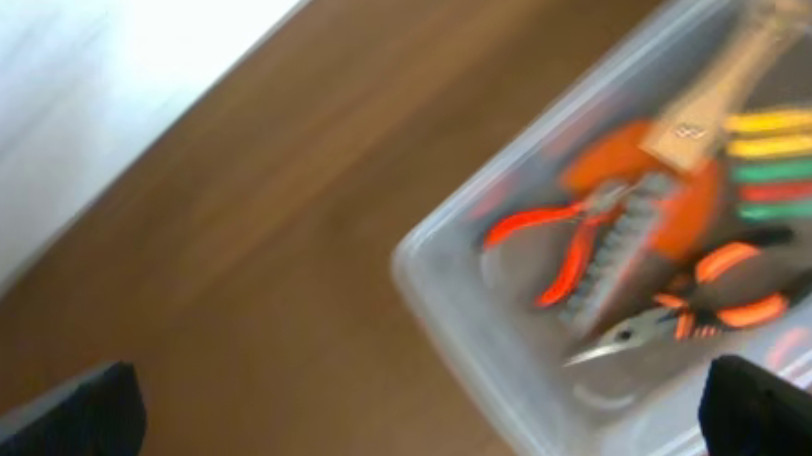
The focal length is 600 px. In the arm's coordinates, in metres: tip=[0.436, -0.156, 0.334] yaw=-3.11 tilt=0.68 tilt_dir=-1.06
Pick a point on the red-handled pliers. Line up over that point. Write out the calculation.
Red-handled pliers: at (593, 208)
Going straight down, the gripper lands at: (594, 290)
Error right in the picture: about 0.001 m
Error up in the picture: about 0.056 m
Picture right, in the arm's axes = (cos(yaw), sin(yaw)) = (cos(-3.11), sin(-3.11)) = (-1.000, -0.032)
Picture up, in the arm's axes = (-sin(yaw), cos(yaw)) = (0.032, -1.000)
Move = error right * picture right + error up * picture up = 0.001 * (-1.000, -0.032) + 0.056 * (0.032, -1.000) = (0.001, -0.056) m
New position = tip + move = (0.436, -0.156) + (0.001, -0.056) = (0.437, -0.212) m
Distance to move = sqrt(0.001^2 + (-0.056)^2) = 0.056 m
Already lined up (within 0.02 m)? 0.056 >= 0.02, so no
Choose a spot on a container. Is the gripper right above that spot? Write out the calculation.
Container: at (593, 418)
Going straight down, the gripper lands at: (594, 290)
Error right in the picture: about -0.004 m
Error up in the picture: about -0.088 m
Picture right, in the arm's axes = (cos(yaw), sin(yaw)) = (cos(-3.11), sin(-3.11)) = (-1.000, -0.032)
Picture up, in the arm's axes = (-sin(yaw), cos(yaw)) = (0.032, -1.000)
Move = error right * picture right + error up * picture up = -0.004 * (-1.000, -0.032) + (-0.088) * (0.032, -1.000) = (0.001, 0.088) m
New position = tip + move = (0.436, -0.156) + (0.001, 0.088) = (0.437, -0.068) m
Distance to move = sqrt(0.001^2 + 0.088^2) = 0.088 m
Lined up (within 0.02 m)? 0.088 >= 0.02, so no
